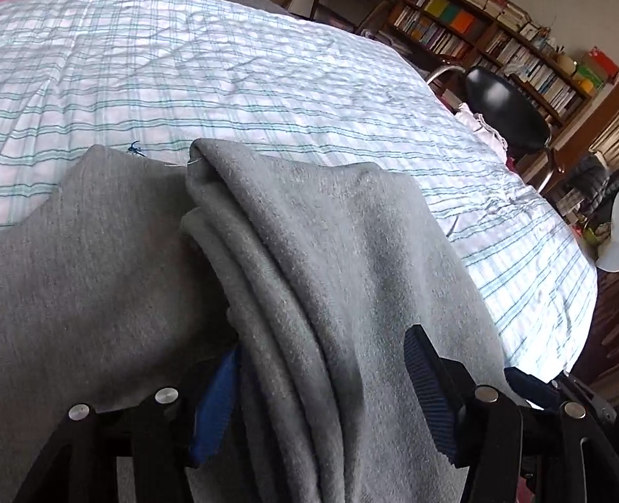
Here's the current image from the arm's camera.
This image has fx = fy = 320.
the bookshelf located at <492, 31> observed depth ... 59.6 in
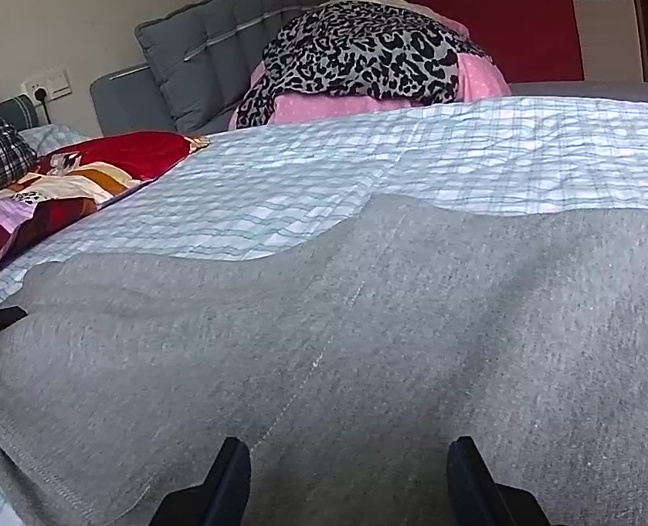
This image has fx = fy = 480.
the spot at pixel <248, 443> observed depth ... 6.2 in
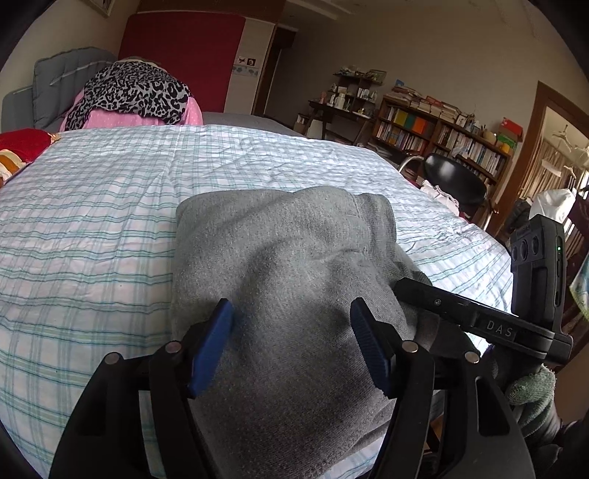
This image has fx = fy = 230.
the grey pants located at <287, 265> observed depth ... 5.2 in
